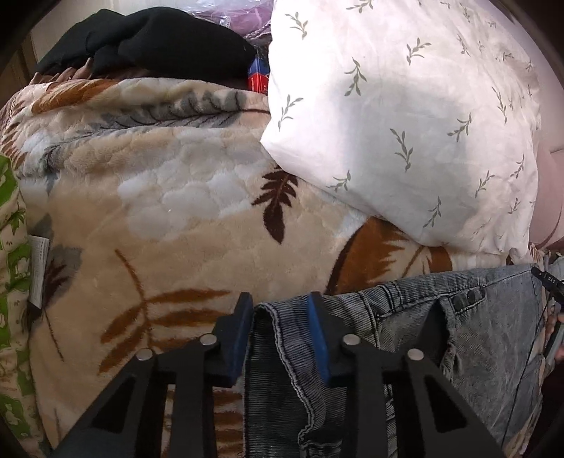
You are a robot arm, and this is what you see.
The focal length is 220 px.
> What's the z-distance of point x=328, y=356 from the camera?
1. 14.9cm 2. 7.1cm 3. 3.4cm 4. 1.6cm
2
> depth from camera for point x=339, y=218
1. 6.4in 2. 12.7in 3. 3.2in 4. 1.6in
1
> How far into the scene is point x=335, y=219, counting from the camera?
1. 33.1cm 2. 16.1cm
2
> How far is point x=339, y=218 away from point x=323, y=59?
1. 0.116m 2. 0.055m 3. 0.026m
1
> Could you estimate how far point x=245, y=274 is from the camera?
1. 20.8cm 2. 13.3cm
2
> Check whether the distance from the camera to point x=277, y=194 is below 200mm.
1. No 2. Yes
2
